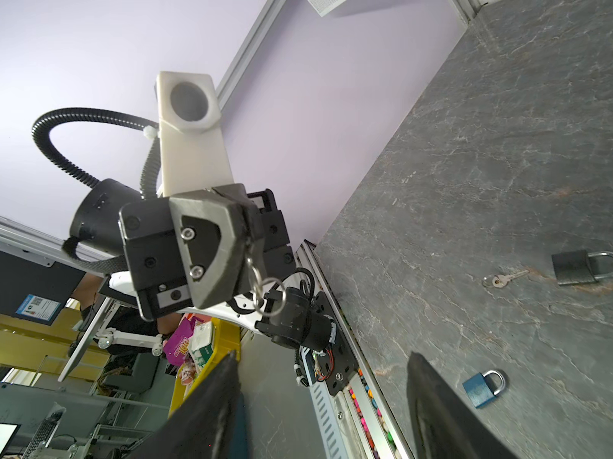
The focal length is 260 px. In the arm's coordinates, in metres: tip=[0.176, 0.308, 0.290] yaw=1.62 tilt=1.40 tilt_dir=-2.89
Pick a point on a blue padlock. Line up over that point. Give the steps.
Blue padlock: at (477, 389)
Where the gripper would land: (571, 451)
Offset right in the image ≈ -0.052 m
Offset up in the image ≈ 0.055 m
Image right, in the arm's axes = (cos(yaw), sin(yaw)) = (cos(1.62), sin(1.62)) = (-0.049, 0.999)
Image up, in the arm's axes = (-sin(yaw), cos(yaw)) = (-0.999, -0.049)
Move = offset right × image right + offset up × image up = -0.052 × (-0.049, 0.999) + 0.055 × (-0.999, -0.049) = (-0.052, -0.055) m
New position = tip + move = (0.176, 0.308) + (-0.052, -0.055) = (0.124, 0.253) m
Distance to move = √((-0.052)² + (-0.055)²) = 0.076 m
Lined up before moving (within 0.02 m)? 0.076 ≥ 0.02, so no
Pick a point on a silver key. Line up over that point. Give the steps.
Silver key: at (498, 281)
Where the gripper would land: (571, 451)
Offset right in the image ≈ 0.019 m (measured parallel to the ground, though from here the point appears left of the landing spot)
Offset up in the image ≈ 0.152 m
Image right, in the arm's axes = (cos(yaw), sin(yaw)) = (cos(1.62), sin(1.62)) = (-0.049, 0.999)
Image up, in the arm's axes = (-sin(yaw), cos(yaw)) = (-0.999, -0.049)
Move = offset right × image right + offset up × image up = 0.019 × (-0.049, 0.999) + 0.152 × (-0.999, -0.049) = (-0.153, 0.012) m
New position = tip + move = (0.176, 0.308) + (-0.153, 0.012) = (0.023, 0.320) m
Distance to move = √((-0.153)² + 0.012²) = 0.153 m
Lined up before moving (within 0.02 m)? 0.153 ≥ 0.02, so no
